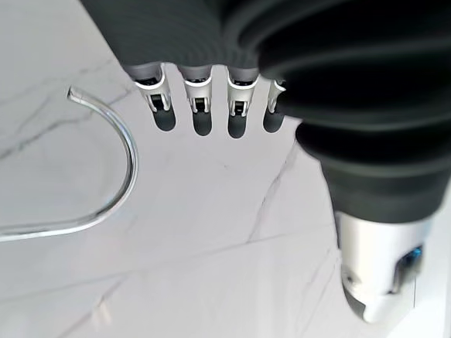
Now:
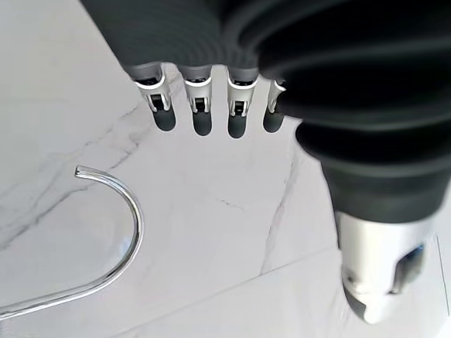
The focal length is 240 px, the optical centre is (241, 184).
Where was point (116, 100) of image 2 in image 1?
hidden
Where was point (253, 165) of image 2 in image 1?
[256, 131]
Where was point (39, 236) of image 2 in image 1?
[21, 163]
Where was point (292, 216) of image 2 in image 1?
[286, 190]
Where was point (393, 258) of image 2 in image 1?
moved
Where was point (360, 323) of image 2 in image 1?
[333, 302]
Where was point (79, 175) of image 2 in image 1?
[72, 97]
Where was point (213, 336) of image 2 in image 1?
[194, 293]
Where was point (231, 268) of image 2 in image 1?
[220, 230]
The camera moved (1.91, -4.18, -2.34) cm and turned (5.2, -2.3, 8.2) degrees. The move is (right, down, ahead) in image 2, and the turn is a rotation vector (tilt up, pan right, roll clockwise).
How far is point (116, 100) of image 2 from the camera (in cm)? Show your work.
Same point in image 1: hidden, so can't triangulate
Depth ≈ 56.3 cm
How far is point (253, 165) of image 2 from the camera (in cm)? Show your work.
Same point in image 1: (256, 131)
Lens distortion: small
Corrected for the turn = (256, 131) rotated by (-5.2, 2.3, -8.2) degrees = (259, 151)
Parallax in y = 151 - 165 = -14 px
Pixels from centre = 151 - 184 = -33 px
Depth = (focal length × move down - pixels from centre × move ahead) / parallax = (240 × (-4.18) - (-33) × (-2.34)) / (-14) = (-1003.2 - 77.22) / (-14) = -1080.42 / (-14) = 77.2 cm
